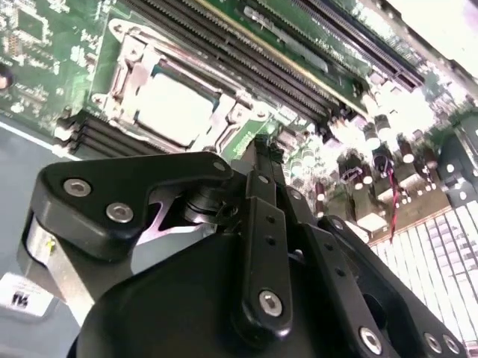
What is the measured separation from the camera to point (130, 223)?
0.233 ft

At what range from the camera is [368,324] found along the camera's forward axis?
2.67 inches

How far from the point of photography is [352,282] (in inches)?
3.16

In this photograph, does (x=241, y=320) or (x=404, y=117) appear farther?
(x=404, y=117)

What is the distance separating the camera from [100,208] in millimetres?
71

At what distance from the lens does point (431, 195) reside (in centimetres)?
18.6

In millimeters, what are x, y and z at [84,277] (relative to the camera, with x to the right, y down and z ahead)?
(-34, 22, 66)

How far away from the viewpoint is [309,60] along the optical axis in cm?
13.6

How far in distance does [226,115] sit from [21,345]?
0.572 ft

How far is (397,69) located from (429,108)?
4.2cm

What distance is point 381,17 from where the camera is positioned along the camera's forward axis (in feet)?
0.250

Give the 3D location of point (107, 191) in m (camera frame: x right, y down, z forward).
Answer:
(-0.034, 0.004, 0.076)

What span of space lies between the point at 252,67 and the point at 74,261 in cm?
13.4

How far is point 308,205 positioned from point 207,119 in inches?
3.76

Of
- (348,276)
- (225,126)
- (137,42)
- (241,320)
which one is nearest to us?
(241,320)

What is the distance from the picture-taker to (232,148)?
21.1cm

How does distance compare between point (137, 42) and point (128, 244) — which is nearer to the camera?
point (128, 244)
